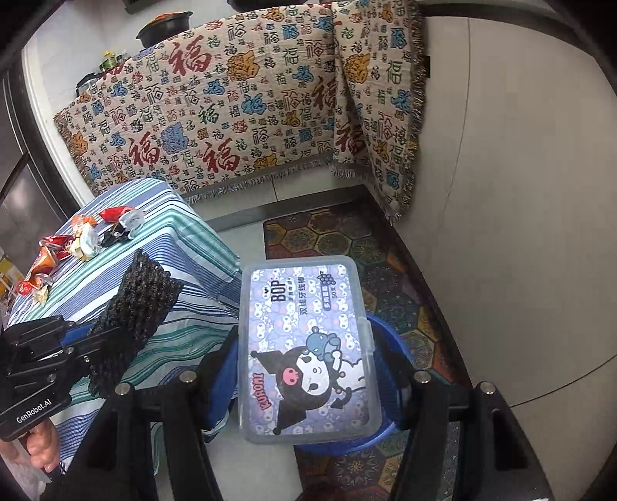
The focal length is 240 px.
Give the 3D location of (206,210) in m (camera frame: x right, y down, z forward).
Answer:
(-0.375, -0.211, 0.833)

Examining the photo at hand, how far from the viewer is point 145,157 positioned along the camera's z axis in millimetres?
580

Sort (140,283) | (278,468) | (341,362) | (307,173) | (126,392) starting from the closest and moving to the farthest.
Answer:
(126,392)
(341,362)
(140,283)
(278,468)
(307,173)

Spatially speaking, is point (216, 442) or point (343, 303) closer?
point (343, 303)

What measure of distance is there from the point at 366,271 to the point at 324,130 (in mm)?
480

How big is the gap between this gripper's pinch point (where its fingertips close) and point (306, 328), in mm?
35

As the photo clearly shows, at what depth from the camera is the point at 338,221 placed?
0.907 metres

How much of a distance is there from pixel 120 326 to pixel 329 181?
0.838 m

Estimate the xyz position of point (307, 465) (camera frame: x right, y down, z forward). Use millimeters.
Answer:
(7, 480, 422)

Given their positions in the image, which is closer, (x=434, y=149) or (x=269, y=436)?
(x=269, y=436)

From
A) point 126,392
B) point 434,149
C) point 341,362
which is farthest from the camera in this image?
point 434,149

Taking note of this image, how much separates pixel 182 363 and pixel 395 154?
0.579 meters

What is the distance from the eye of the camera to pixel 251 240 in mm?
904

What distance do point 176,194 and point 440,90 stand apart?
516mm

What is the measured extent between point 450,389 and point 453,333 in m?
0.517

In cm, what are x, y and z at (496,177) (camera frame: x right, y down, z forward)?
(28.7, -13.3, 24.9)

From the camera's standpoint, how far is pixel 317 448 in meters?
0.263

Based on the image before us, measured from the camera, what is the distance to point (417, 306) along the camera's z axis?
0.639m

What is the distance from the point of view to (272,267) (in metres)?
0.112

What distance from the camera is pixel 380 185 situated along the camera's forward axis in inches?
23.70

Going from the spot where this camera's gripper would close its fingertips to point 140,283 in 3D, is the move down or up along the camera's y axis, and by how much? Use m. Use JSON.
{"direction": "up", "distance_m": 0.025}

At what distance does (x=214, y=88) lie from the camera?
48.7 centimetres

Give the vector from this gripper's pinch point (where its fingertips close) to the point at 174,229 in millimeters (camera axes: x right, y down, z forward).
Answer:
(-191, -90, 177)

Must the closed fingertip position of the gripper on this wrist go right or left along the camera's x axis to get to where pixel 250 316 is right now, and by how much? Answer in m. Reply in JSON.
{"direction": "left", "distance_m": 0.025}

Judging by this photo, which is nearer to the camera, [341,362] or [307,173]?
[341,362]

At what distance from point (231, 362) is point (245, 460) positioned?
0.595 metres

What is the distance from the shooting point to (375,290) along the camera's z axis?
0.697 meters
